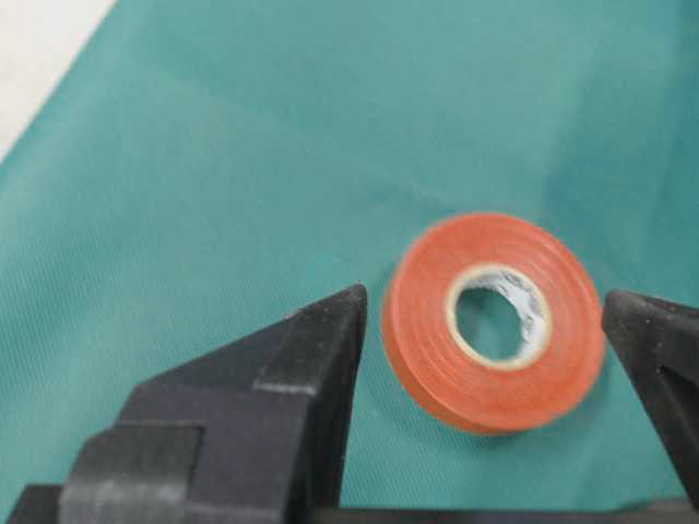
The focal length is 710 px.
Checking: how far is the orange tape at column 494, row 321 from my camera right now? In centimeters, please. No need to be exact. 25 centimeters
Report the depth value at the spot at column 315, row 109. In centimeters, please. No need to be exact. 27 centimeters
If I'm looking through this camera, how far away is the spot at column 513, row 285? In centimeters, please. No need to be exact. 24 centimeters
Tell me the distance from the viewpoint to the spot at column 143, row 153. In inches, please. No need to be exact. 10 inches
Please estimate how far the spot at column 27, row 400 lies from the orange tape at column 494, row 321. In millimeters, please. 158 millimeters
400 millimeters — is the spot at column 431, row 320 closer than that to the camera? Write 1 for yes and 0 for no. 1
